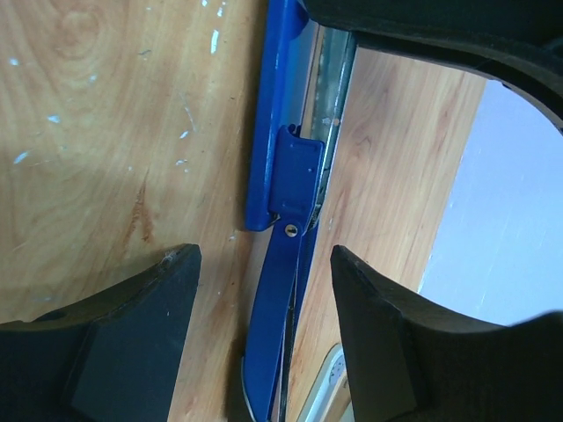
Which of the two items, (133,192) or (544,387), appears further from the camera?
(133,192)

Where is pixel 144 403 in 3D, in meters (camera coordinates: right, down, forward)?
(-0.036, 0.052, 0.090)

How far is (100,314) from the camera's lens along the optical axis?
76 millimetres

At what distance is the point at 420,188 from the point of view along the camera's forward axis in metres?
0.402

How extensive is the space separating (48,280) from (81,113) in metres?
0.054

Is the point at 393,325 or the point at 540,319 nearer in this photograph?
the point at 540,319

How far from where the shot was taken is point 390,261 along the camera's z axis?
0.385 m

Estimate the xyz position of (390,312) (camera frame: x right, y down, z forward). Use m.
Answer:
(0.025, 0.024, 0.078)

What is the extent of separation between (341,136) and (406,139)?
0.127 meters

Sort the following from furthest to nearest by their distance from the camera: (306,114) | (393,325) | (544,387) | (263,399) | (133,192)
(263,399)
(306,114)
(133,192)
(393,325)
(544,387)

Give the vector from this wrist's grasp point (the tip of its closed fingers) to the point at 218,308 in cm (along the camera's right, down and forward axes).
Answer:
(-2.5, 3.2, 2.9)

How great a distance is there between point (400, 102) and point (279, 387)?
0.785 feet

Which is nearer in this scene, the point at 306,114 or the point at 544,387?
the point at 544,387

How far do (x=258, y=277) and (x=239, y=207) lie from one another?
4.9cm

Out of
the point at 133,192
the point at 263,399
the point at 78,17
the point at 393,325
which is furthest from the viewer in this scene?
the point at 263,399

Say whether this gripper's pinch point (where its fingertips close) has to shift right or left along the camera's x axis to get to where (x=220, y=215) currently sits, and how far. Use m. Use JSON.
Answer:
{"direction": "left", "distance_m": 0.021}

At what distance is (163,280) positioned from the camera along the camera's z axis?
104mm

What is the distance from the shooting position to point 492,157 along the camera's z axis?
1.663 feet

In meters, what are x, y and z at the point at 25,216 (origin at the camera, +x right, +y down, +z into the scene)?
(-0.074, 0.002, 0.099)

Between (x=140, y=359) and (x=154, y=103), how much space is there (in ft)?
0.274

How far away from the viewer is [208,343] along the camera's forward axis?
7.05 inches

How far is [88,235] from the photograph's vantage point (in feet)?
0.377

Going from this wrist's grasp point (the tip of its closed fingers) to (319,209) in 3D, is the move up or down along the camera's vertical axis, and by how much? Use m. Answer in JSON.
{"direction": "up", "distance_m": 0.019}

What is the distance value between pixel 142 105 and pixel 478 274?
1.715 ft

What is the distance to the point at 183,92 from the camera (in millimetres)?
129

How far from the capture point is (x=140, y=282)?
3.93 inches

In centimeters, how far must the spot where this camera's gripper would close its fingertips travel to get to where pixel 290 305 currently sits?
3.5
